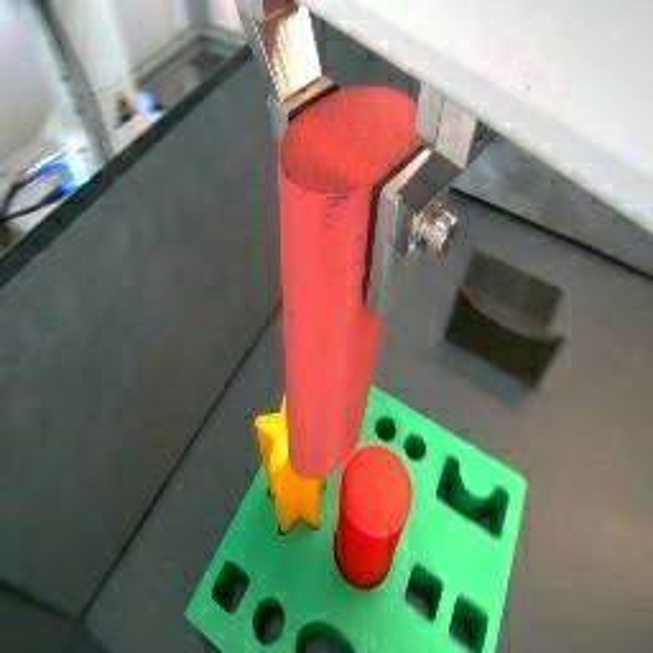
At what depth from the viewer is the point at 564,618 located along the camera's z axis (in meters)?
0.368

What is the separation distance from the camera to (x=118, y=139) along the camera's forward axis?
0.573m

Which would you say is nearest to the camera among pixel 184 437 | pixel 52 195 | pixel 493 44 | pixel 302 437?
pixel 493 44

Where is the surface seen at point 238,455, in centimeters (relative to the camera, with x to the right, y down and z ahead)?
(-9.1, 10.6, 44.9)

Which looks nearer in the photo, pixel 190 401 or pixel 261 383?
pixel 190 401

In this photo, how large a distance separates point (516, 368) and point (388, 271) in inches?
16.23

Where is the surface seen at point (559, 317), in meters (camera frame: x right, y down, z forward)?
(0.327, -0.012, 0.538)

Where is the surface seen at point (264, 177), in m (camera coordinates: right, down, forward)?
(-0.075, -0.155, 0.542)

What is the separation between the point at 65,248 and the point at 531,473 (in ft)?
1.689

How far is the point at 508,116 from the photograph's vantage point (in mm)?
74

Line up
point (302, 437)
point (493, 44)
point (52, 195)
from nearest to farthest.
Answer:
point (493, 44), point (302, 437), point (52, 195)

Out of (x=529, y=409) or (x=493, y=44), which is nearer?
(x=493, y=44)

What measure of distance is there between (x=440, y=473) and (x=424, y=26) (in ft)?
1.161

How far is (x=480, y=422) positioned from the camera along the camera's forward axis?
46.5cm

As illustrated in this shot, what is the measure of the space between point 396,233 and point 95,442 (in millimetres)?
373

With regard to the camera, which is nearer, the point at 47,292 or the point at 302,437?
the point at 302,437

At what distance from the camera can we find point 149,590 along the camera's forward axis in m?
0.383

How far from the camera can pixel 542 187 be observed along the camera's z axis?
2.001 ft

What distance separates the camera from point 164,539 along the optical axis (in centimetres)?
40.6

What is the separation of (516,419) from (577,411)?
75 millimetres

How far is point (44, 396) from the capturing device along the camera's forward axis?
364mm

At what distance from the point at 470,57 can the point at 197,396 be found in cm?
43.1

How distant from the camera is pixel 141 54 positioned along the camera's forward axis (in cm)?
94.6
